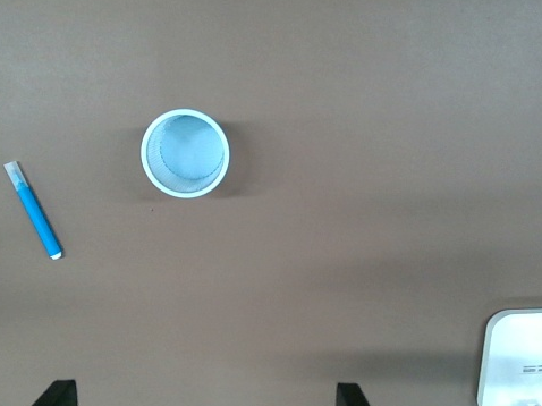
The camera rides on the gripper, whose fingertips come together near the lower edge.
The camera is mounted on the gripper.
Is the gripper currently to the right of the cup, so that it must move left?
A. No B. Yes
B.
Hand frame: the cup's up/down offset from the tool axis?
A. 4.5 inches up B. 4.5 inches down
A.
What's the approach-axis offset to the cup from the fingertips?
A. 15.4 inches B. 21.8 inches
A.
